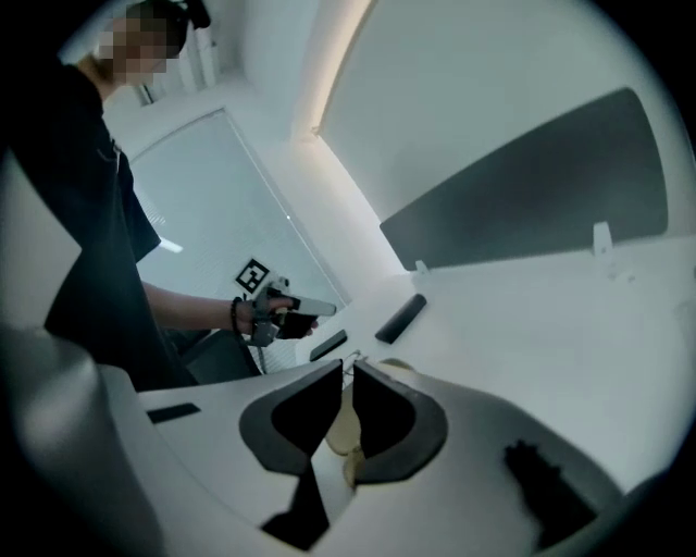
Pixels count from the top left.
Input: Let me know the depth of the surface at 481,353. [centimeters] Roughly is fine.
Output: 20 cm
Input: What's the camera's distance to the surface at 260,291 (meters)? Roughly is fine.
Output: 0.26 m
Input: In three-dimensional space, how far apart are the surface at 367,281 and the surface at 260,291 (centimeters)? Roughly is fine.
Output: 72 cm
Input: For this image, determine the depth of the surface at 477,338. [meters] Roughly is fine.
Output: 0.23 m
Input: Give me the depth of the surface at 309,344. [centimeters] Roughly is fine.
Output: 66 cm
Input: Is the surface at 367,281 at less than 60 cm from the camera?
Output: no
